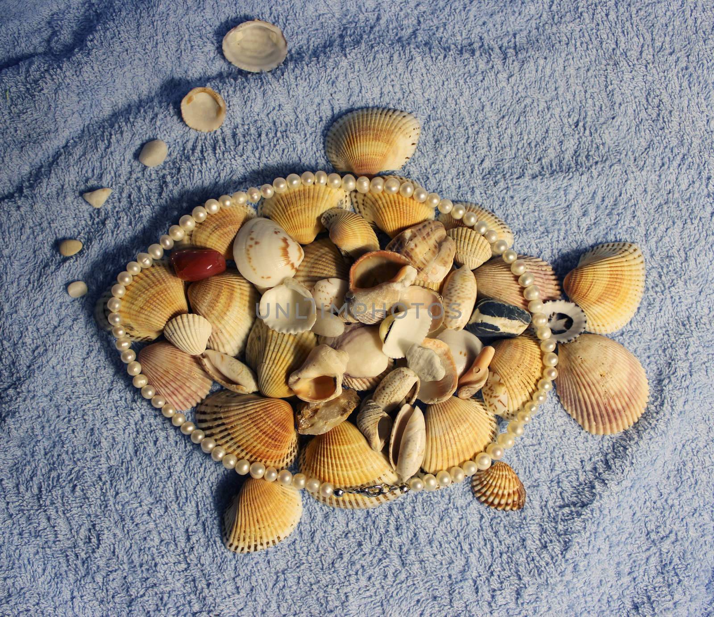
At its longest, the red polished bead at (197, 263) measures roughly 0.8in.
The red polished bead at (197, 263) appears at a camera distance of 12.4in.
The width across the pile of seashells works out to 7.9in.
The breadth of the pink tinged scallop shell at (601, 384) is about 1.3in.
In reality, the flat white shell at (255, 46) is 1.0in wide.
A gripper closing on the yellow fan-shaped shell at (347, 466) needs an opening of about 1.5in.
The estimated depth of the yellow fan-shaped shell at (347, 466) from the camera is 12.5in.
